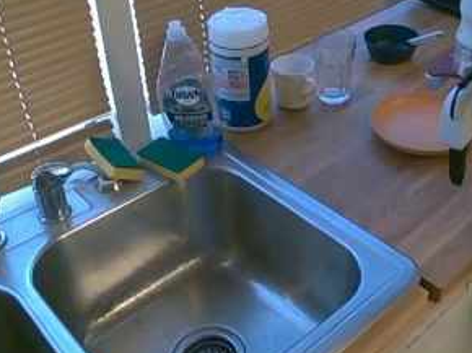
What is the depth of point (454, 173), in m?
0.955
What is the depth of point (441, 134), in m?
0.876
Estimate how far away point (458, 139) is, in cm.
86.4
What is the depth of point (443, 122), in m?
0.869
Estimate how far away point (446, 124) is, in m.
0.866
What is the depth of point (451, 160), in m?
0.943
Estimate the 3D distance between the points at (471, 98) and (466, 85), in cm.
2.1
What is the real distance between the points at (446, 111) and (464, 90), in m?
0.036
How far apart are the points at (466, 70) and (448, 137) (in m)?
0.093
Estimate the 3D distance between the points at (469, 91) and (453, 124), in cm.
4.8
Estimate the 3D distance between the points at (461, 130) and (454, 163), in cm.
10.1
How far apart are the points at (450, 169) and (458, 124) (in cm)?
12.5
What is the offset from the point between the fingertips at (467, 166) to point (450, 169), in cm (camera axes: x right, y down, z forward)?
-3.8, 0.0, -4.2
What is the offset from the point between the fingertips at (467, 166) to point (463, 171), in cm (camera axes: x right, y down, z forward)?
-2.2, 0.1, -5.4
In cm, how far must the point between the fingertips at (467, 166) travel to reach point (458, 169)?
6.0
